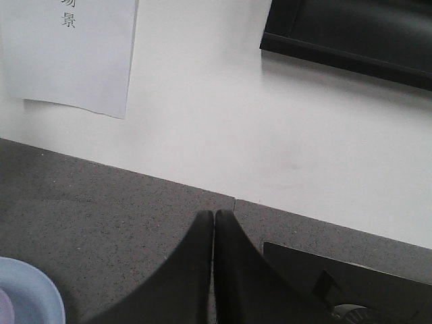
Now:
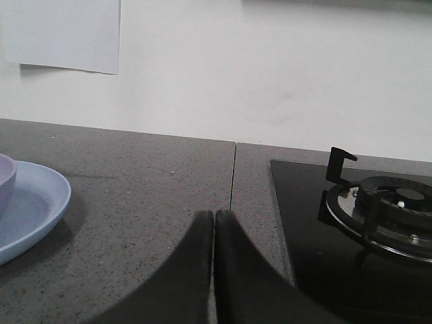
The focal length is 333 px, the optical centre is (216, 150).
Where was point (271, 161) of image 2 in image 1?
[265, 243]
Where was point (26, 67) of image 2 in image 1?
[30, 100]
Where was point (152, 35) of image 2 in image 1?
[162, 89]
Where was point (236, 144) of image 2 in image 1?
[235, 201]
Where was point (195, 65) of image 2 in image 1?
[204, 124]
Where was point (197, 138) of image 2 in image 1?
[198, 187]
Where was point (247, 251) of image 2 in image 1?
on the gripper
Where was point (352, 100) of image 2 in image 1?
[357, 182]
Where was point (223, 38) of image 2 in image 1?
[236, 104]
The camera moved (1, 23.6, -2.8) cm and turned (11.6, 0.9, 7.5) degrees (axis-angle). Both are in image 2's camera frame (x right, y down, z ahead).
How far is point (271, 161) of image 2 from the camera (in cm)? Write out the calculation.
Match in image 1: (265, 243)
Lens distortion: small
With the camera's turn undone = (265, 243) rotated by (-11.6, -0.9, -7.5) degrees = (281, 313)
Shift in y = 313 - 161 = 152 px
Pixels from centre = 313 - 150 = 163 px
Depth = (focal length * move down - pixels from centre * move ahead) / shift = (333 * 23.6 - 163 * (-2.8)) / 152 = (7858.8 - (-456.4)) / 152 = 8315.2 / 152 = 54.7 cm
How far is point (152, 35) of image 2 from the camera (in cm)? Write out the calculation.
Match in image 1: (162, 89)
Lens distortion: small
With the camera's turn undone = (162, 89) rotated by (-11.6, -0.9, -7.5) degrees = (154, 165)
Shift in y = 165 - 35 = 130 px
Pixels from centre = 165 - 150 = 15 px
Depth = (focal length * move down - pixels from centre * move ahead) / shift = (333 * 23.6 - 15 * (-2.8)) / 130 = (7858.8 - (-42)) / 130 = 7900.8 / 130 = 60.8 cm
